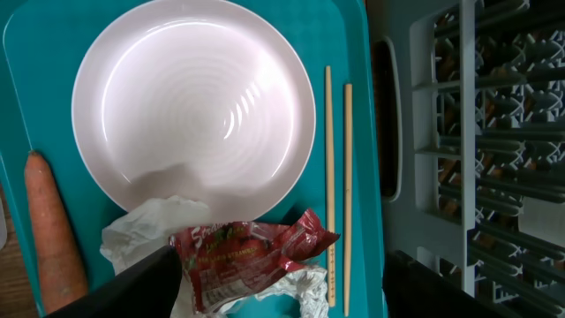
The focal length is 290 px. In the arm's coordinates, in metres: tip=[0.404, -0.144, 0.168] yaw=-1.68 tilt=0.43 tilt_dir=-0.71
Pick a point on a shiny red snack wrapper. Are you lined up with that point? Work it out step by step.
Shiny red snack wrapper: pixel (240, 255)
Where the gripper would land: (235, 178)
Error right in the picture ≈ 0.000 m
Error up in the picture ≈ -0.058 m
Picture right, in the arm's axes = (cos(yaw), sin(yaw)) = (cos(-1.68), sin(-1.68)) = (-0.109, -0.994)
Picture up, in the arm's axes = (-sin(yaw), cos(yaw)) = (0.994, -0.109)
Move = error right × picture right + error up × picture up = 0.000 × (-0.109, -0.994) + (-0.058) × (0.994, -0.109) = (-0.058, 0.006) m
New position = tip + move = (0.404, -0.144) + (-0.058, 0.006) = (0.346, -0.138) m
Distance to move = √((-0.058)² + 0.006²) = 0.058 m
Lined up (within 0.02 m)? 0.058 ≥ 0.02, so no
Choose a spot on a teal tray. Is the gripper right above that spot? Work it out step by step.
Teal tray: pixel (54, 26)
Where the gripper would land: (235, 178)
Error right in the picture ≈ -0.134 m
Error up in the picture ≈ 0.118 m
Picture right, in the arm's axes = (cos(yaw), sin(yaw)) = (cos(-1.68), sin(-1.68)) = (-0.109, -0.994)
Picture up, in the arm's axes = (-sin(yaw), cos(yaw)) = (0.994, -0.109)
Move = error right × picture right + error up × picture up = -0.134 × (-0.109, -0.994) + 0.118 × (0.994, -0.109) = (0.132, 0.120) m
New position = tip + move = (0.404, -0.144) + (0.132, 0.120) = (0.536, -0.024) m
Distance to move = √(0.132² + 0.120²) = 0.178 m
Lined up (within 0.02 m)? 0.178 ≥ 0.02, so no
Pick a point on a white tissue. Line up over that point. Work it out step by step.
White tissue: pixel (138, 233)
Where the gripper would land: (235, 178)
Error right in the picture ≈ -0.076 m
Error up in the picture ≈ -0.037 m
Picture right, in the arm's axes = (cos(yaw), sin(yaw)) = (cos(-1.68), sin(-1.68)) = (-0.109, -0.994)
Picture up, in the arm's axes = (-sin(yaw), cos(yaw)) = (0.994, -0.109)
Move = error right × picture right + error up × picture up = -0.076 × (-0.109, -0.994) + (-0.037) × (0.994, -0.109) = (-0.028, 0.080) m
New position = tip + move = (0.404, -0.144) + (-0.028, 0.080) = (0.376, -0.064) m
Distance to move = √((-0.028)² + 0.080²) = 0.085 m
Lined up before the move (within 0.02 m)? 0.085 ≥ 0.02, so no
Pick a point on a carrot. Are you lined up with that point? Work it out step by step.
Carrot: pixel (64, 283)
Where the gripper would land: (235, 178)
Error right in the picture ≈ -0.130 m
Error up in the picture ≈ -0.073 m
Picture right, in the arm's axes = (cos(yaw), sin(yaw)) = (cos(-1.68), sin(-1.68)) = (-0.109, -0.994)
Picture up, in the arm's axes = (-sin(yaw), cos(yaw)) = (0.994, -0.109)
Move = error right × picture right + error up × picture up = -0.130 × (-0.109, -0.994) + (-0.073) × (0.994, -0.109) = (-0.058, 0.137) m
New position = tip + move = (0.404, -0.144) + (-0.058, 0.137) = (0.346, -0.007) m
Distance to move = √((-0.058)² + 0.137²) = 0.149 m
Lined up (within 0.02 m)? 0.149 ≥ 0.02, so no
